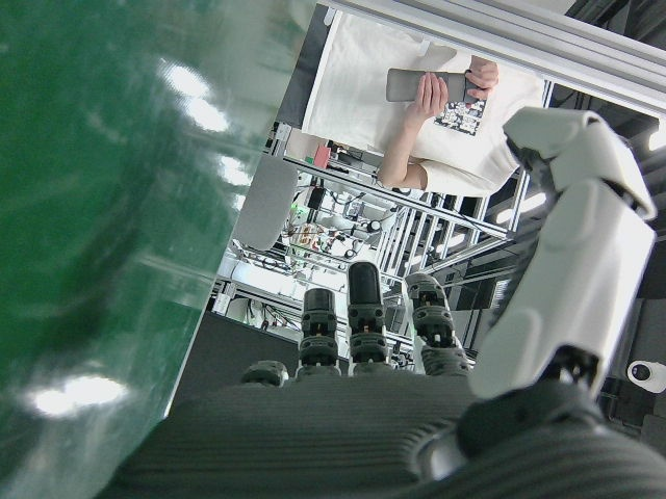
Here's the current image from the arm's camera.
- How far off is the surface at column 77, row 457 from whoever took this picture? Use millimetres.
= 130
- Now find how far the surface at column 65, row 169 is from the surface at column 571, row 154. Use millimetres.
= 92
- For this image, determine the depth of the surface at column 571, row 154. Use millimetres.
= 95
- What distance separates the surface at column 539, row 375 from the camera? Use millimetres.
= 72
